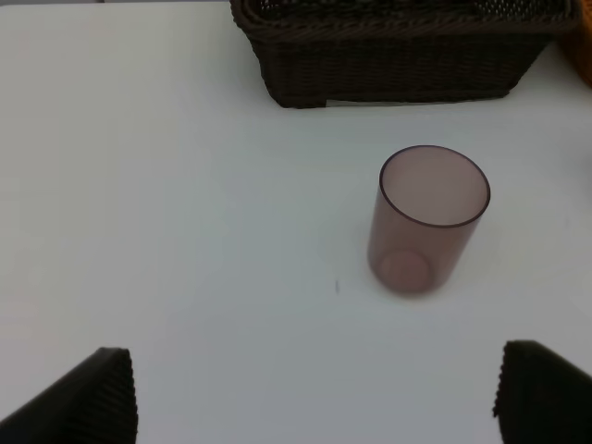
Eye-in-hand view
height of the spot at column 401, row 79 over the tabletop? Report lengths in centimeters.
3.3 cm
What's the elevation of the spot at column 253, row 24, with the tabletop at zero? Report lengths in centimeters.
8.8 cm
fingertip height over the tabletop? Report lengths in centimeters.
23.8 cm
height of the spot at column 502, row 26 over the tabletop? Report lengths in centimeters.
9.5 cm
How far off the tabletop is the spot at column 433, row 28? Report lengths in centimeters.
9.4 cm
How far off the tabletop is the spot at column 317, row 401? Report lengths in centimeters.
0.0 cm
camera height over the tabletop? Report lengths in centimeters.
35.4 cm
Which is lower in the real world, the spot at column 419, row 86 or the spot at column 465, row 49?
The spot at column 419, row 86
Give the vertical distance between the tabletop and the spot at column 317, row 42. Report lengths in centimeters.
8.0 cm
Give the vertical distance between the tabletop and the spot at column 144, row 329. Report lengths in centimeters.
0.0 cm
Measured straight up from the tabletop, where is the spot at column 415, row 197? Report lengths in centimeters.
5.4 cm
